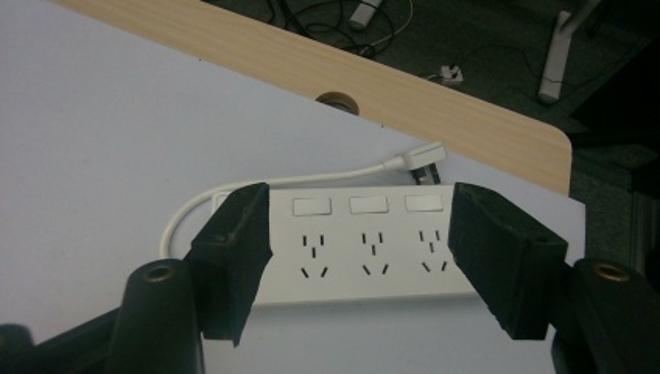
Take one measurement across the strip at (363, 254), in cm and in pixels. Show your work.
True size ≈ 8.4 cm
Opposite edges: (360, 187), (365, 299)
Size in pixels = √((365 - 360)² + (299 - 187)²) = 112 px
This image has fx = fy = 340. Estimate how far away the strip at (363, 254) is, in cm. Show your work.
Depth = focal length · true size / size in pixels = 340 · 8.4 / 112 = 25.5 cm
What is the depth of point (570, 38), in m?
1.23
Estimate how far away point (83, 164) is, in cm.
28.9
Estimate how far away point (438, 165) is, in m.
0.31
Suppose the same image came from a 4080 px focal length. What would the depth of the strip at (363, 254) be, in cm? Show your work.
Depth = focal length · true size / size in pixels = 4080 · 8.4 / 112 = 306.0 cm
